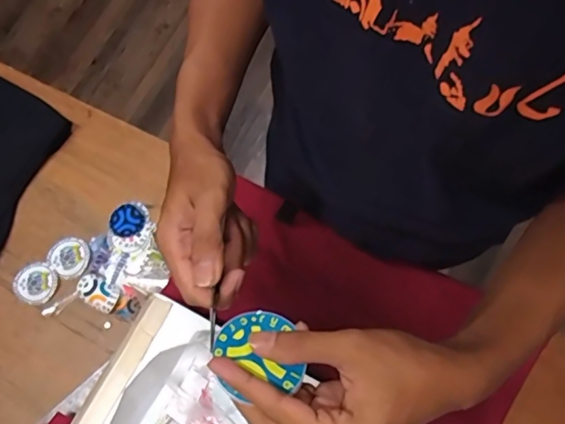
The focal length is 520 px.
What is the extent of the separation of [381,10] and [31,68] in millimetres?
1715

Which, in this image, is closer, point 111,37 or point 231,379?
point 231,379

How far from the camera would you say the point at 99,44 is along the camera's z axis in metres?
1.784

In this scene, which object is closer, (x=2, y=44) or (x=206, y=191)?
(x=206, y=191)

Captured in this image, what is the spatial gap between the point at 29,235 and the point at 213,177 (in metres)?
0.509

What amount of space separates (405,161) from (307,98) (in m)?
0.103

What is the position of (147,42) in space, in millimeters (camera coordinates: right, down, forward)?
(-458, -574, 1777)

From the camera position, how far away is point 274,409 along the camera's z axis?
0.305 meters

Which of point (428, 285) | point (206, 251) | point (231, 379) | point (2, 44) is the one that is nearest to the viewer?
point (231, 379)

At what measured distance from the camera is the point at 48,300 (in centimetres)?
74.8

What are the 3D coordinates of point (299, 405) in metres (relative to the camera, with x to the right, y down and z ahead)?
(0.010, 0.112, 0.303)

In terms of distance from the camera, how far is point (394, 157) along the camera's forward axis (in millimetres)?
408

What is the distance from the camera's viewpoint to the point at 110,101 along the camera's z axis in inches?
66.80

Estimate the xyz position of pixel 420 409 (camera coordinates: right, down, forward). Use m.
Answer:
(0.082, 0.118, 0.311)

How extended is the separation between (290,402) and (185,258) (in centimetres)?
12.4

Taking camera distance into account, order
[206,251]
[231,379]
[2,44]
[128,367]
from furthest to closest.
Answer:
[2,44] > [128,367] > [206,251] > [231,379]

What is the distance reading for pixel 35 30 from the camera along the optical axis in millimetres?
1785

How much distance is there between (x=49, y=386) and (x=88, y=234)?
8.44 inches

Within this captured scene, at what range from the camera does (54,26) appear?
179.9cm

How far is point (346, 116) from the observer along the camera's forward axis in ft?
1.356

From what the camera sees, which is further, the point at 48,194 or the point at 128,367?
the point at 48,194

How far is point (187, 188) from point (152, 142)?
0.460m

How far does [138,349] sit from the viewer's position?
0.565 m
